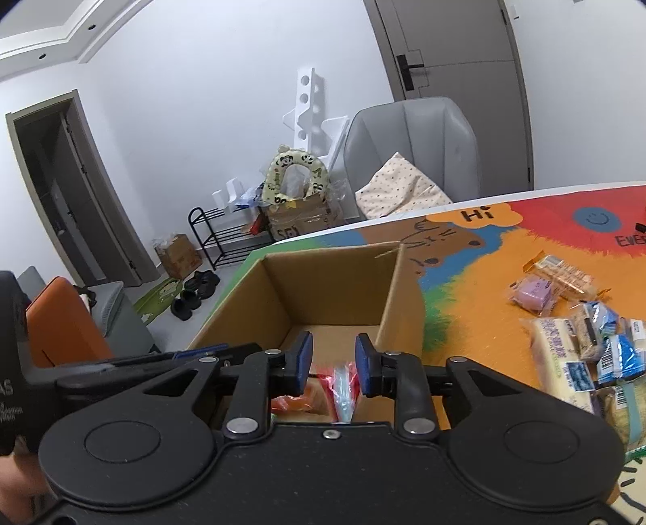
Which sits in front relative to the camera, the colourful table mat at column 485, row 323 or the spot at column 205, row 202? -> The colourful table mat at column 485, row 323
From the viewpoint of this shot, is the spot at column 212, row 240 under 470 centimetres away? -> Yes
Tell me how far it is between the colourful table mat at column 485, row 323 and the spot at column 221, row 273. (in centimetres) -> 220 centimetres
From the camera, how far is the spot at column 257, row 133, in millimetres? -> 1853 millimetres
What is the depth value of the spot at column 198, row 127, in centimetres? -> 187 centimetres
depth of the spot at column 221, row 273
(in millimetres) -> 2230 millimetres
